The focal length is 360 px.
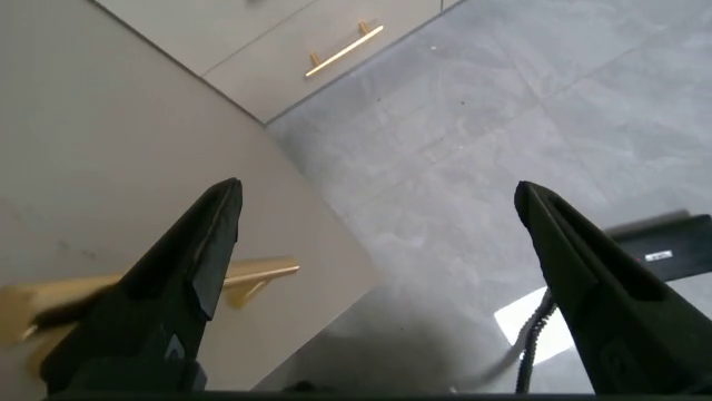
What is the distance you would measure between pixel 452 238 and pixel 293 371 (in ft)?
1.459

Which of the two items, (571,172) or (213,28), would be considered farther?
(571,172)

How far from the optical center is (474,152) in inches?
30.32

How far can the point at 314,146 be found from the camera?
84.6cm

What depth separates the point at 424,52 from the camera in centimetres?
81.5

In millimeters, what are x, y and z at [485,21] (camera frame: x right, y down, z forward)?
(292, -393, 796)

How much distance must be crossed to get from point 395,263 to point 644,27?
0.700 metres

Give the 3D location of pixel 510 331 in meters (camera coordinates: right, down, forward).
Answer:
(0.311, 0.260, 0.715)

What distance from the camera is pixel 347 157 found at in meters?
0.826

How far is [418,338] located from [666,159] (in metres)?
0.595

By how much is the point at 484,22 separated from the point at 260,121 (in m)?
0.534

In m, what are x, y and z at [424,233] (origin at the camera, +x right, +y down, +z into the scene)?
(0.151, 0.071, 0.768)

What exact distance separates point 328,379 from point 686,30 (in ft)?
3.324

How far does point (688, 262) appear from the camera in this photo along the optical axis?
2.093 ft

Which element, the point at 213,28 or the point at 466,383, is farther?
the point at 466,383

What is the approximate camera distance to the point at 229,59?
0.535 metres

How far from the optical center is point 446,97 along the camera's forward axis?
0.797 meters

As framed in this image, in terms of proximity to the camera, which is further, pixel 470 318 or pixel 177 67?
pixel 470 318

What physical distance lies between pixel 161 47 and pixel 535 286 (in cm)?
74.8

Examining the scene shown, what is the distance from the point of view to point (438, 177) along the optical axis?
2.554 ft

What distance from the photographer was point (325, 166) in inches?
32.84
